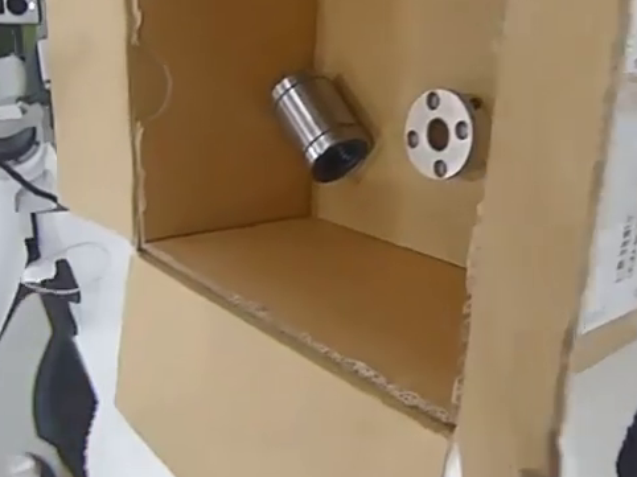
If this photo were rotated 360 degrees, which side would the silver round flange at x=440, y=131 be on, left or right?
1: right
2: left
1

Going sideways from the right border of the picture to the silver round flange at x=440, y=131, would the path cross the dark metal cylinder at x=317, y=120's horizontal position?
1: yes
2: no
2

